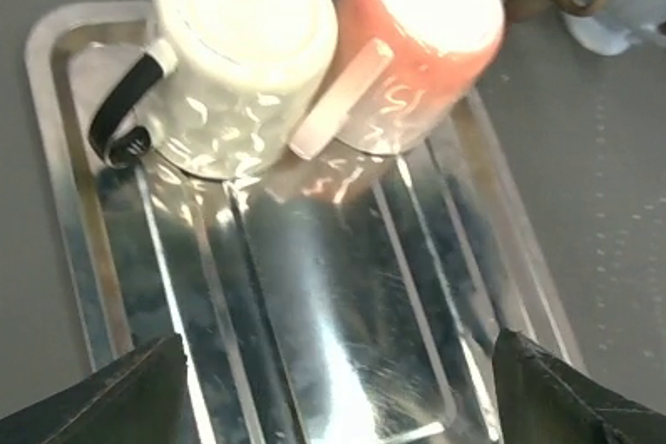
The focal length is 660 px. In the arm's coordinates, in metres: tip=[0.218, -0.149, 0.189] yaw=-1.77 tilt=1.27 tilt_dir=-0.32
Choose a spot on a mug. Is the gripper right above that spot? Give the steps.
Mug: pixel (230, 71)
Spot straight below the gripper: (205, 437)
Gap right in the image ≈ -0.016 m (measured parallel to the ground, though from here the point appears right of the landing spot)
Gap up in the image ≈ 0.136 m
Image right, in the arm's axes = (cos(yaw), sin(yaw)) = (cos(-1.77), sin(-1.77)) = (-0.198, -0.980)
Image up, in the arm's axes = (-sin(yaw), cos(yaw)) = (0.980, -0.198)
Move = gap right * image right + gap up * image up = -0.016 * (-0.198, -0.980) + 0.136 * (0.980, -0.198) = (0.136, -0.011) m
Goal = tip + move = (0.218, -0.149) + (0.136, -0.011) = (0.354, -0.160) m
Distance to move = sqrt(0.136^2 + (-0.011)^2) = 0.136 m
Lined up (within 0.02 m)? 0.136 >= 0.02, so no
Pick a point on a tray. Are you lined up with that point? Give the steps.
Tray: pixel (342, 289)
Spot straight below the gripper: (205, 437)
Gap right in the image ≈ 0.066 m
Gap up in the image ≈ 0.082 m
Image right, in the arm's axes = (cos(yaw), sin(yaw)) = (cos(-1.77), sin(-1.77)) = (-0.198, -0.980)
Image up, in the arm's axes = (-sin(yaw), cos(yaw)) = (0.980, -0.198)
Move = gap right * image right + gap up * image up = 0.066 * (-0.198, -0.980) + 0.082 * (0.980, -0.198) = (0.067, -0.081) m
Goal = tip + move = (0.218, -0.149) + (0.067, -0.081) = (0.285, -0.230) m
Distance to move = sqrt(0.067^2 + (-0.081)^2) = 0.105 m
Lined up (within 0.02 m)? 0.105 >= 0.02, so no
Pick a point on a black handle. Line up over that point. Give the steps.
Black handle: pixel (117, 148)
Spot straight below the gripper: (205, 437)
Gap right in the image ≈ -0.056 m
Gap up in the image ≈ 0.126 m
Image right, in the arm's axes = (cos(yaw), sin(yaw)) = (cos(-1.77), sin(-1.77)) = (-0.198, -0.980)
Image up, in the arm's axes = (-sin(yaw), cos(yaw)) = (0.980, -0.198)
Move = gap right * image right + gap up * image up = -0.056 * (-0.198, -0.980) + 0.126 * (0.980, -0.198) = (0.135, 0.030) m
Goal = tip + move = (0.218, -0.149) + (0.135, 0.030) = (0.353, -0.119) m
Distance to move = sqrt(0.135^2 + 0.030^2) = 0.138 m
Lined up before moving (within 0.02 m)? 0.138 >= 0.02, so no
